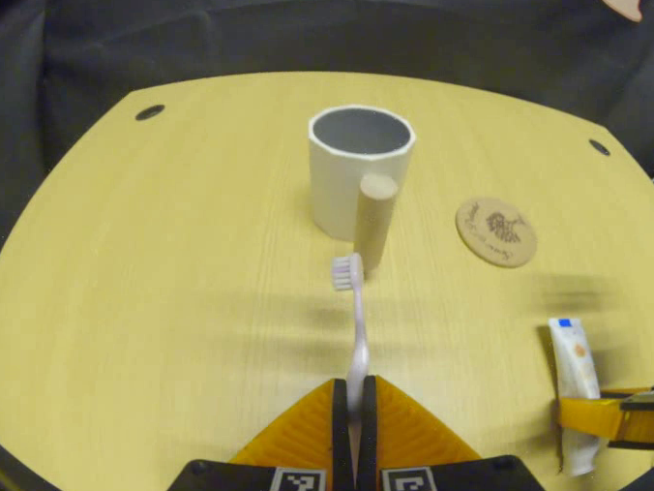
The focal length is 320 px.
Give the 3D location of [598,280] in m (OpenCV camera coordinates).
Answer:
(0.318, 0.044, 0.257)

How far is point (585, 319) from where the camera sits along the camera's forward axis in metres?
0.23

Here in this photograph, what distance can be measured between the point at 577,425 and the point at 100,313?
17.41 inches

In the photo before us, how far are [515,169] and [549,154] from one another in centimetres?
12.3

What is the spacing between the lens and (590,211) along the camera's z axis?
1.070 ft

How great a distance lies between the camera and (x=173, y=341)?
0.23 m

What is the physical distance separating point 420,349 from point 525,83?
0.69 m

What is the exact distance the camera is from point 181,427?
184mm

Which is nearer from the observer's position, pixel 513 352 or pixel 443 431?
pixel 443 431

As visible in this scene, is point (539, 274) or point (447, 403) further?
point (539, 274)

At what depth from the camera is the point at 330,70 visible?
57.0cm

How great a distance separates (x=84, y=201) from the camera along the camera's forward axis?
1.136ft

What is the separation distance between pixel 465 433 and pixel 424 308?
0.419 ft

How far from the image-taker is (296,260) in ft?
0.93

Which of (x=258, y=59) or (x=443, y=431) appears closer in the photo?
(x=443, y=431)

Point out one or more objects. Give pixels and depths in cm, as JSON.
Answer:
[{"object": "white cup", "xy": [355, 167], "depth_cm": 22.0}, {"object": "light wooden table", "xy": [153, 307], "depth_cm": 25.0}, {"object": "round cork coaster", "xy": [494, 231], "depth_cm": 29.9}, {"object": "white toothbrush", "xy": [359, 364], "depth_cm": 15.0}, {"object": "wooden peg handle", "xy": [374, 221], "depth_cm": 19.8}, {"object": "tube", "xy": [575, 365], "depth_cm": 17.7}]

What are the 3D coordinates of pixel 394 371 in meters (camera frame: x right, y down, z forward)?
(0.051, 0.111, 0.218)

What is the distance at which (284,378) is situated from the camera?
21.5 centimetres
